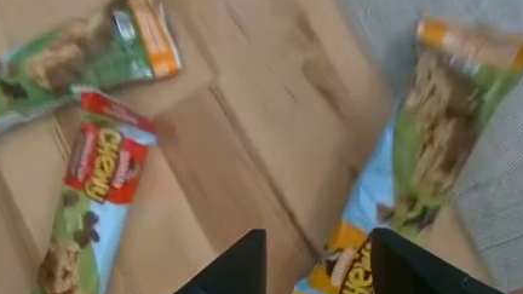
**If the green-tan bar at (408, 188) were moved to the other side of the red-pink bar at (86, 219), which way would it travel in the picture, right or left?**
Left

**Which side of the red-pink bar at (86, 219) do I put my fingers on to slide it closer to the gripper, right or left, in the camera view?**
Left

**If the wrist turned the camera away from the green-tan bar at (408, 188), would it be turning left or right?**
Left

